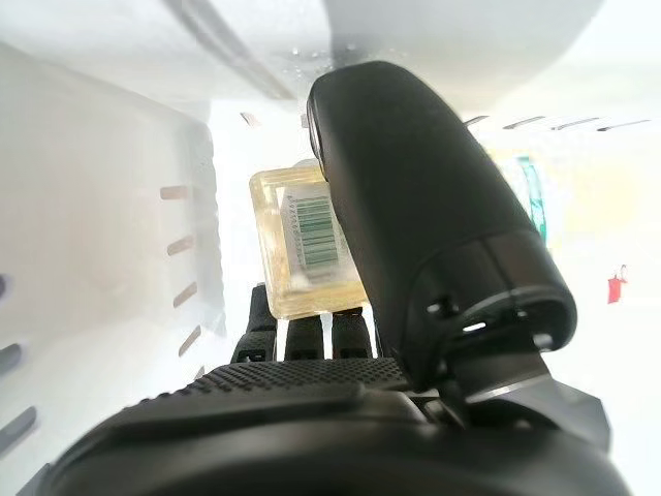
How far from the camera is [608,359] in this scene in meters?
0.234

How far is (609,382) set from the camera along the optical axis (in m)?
0.238

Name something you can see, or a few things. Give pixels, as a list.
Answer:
- pale bottle (305, 243)

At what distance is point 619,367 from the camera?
0.236 m

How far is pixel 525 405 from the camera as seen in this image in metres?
0.048
